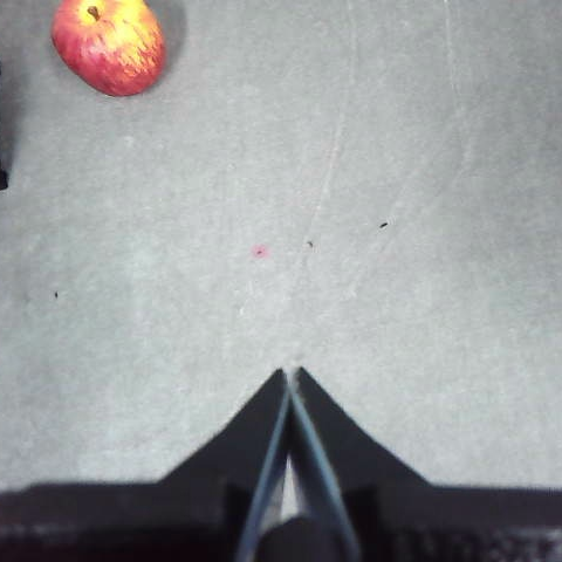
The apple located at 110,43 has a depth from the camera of 0.357 m.
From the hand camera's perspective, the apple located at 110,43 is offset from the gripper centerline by 0.091 m up.
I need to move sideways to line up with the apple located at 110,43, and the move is 0.122 m left.
